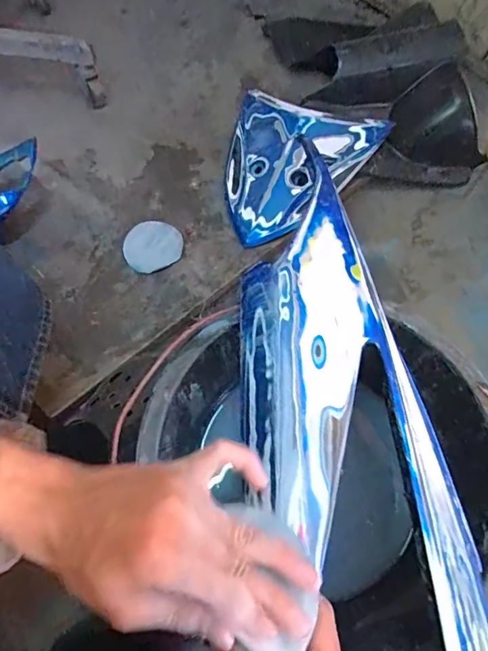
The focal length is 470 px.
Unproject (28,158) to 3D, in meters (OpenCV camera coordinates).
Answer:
(-0.335, -0.260, 0.730)

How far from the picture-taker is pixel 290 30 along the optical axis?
938mm

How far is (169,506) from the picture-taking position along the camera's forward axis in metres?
0.258

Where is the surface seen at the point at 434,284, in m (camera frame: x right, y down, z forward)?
(0.314, -0.068, 0.775)

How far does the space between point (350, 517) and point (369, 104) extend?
27.96 inches

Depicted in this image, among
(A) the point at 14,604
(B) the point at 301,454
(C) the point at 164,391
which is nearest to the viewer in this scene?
(B) the point at 301,454

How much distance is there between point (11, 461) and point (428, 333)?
37.2 centimetres

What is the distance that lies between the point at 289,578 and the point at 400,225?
0.670 meters

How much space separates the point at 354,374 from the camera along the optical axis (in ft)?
1.152

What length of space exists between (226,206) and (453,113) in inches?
17.23

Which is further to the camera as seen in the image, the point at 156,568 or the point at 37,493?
the point at 37,493

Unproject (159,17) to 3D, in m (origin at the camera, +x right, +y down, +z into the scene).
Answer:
(-0.182, -0.663, 1.012)

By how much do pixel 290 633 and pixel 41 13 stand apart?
4.125 ft

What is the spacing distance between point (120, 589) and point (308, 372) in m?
0.182

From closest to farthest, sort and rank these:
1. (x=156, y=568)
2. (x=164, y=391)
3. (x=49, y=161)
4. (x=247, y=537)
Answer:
(x=156, y=568)
(x=247, y=537)
(x=164, y=391)
(x=49, y=161)

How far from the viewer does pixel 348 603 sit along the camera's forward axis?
48.0 centimetres

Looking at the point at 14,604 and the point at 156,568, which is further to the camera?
the point at 14,604

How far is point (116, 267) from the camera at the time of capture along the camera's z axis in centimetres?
73.3

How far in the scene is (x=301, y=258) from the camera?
0.407m

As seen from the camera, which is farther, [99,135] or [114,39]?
[114,39]

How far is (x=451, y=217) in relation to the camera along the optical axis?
0.826 m

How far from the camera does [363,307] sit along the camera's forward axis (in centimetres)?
38.3

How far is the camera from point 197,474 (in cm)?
29.0
